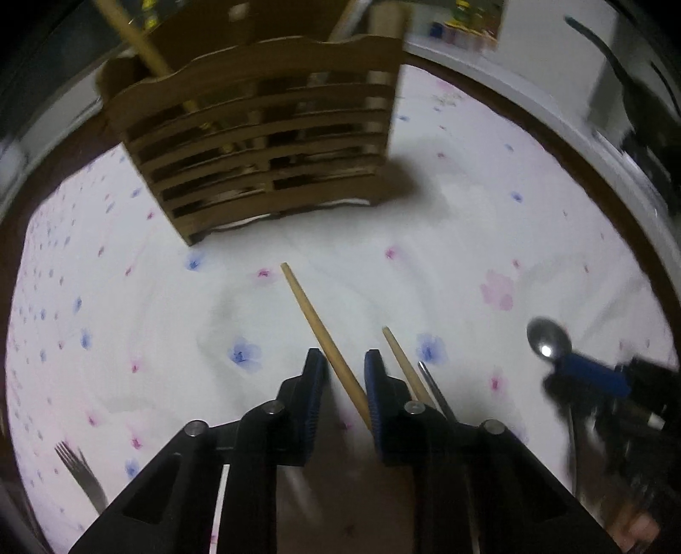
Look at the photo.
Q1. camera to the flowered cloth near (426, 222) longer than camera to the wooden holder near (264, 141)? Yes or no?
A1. yes

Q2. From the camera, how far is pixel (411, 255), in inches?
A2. 6 inches

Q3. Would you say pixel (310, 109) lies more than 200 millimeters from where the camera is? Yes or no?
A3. no

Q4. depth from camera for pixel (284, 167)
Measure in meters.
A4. 0.12 meters

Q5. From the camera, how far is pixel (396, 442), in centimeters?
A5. 7 centimeters

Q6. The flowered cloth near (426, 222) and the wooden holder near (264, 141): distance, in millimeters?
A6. 106 millimeters

